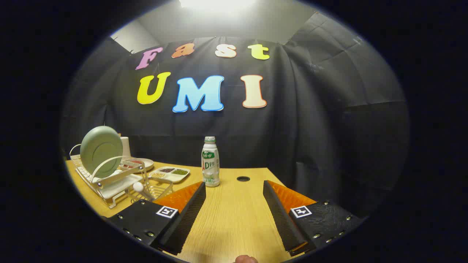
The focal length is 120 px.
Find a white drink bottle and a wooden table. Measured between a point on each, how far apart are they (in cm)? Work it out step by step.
White drink bottle: pixel (210, 162), depth ≈ 36.3 cm
Wooden table: pixel (234, 215), depth ≈ 21.0 cm
Difference across the image ≈ 13.2 cm
Depth difference = 36.3 - 21.0 = 15.3 cm
Total distance = √(difference across the image² + depth difference²) = √(13.2² + 15.3²) = 20.2 cm
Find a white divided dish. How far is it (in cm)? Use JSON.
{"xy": [170, 174], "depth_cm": 40.7}
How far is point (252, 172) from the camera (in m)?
0.53
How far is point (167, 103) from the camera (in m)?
0.69
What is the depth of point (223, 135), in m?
0.72
